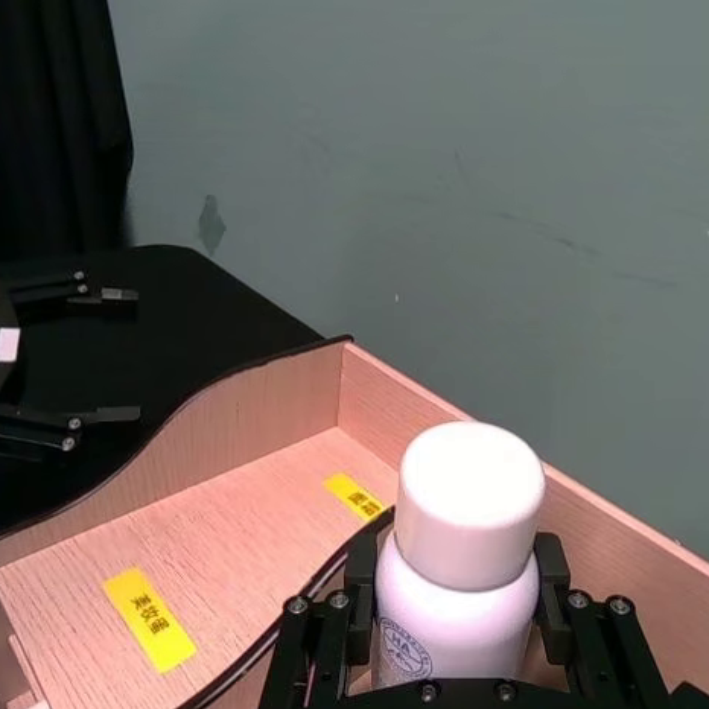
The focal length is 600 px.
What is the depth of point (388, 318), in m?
0.544
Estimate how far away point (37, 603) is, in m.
0.219
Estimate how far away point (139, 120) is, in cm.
80.2
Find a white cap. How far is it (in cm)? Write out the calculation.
Location: (472, 480)
Edges: (450, 587), (483, 423)
Apparent size = sqrt((483 - 450)**2 + (587 - 423)**2) = 167 px
True size ~ 3.8 cm
Depth = focal length * true size / apparent size = 600 * 3.8 / 167 = 13.7 cm
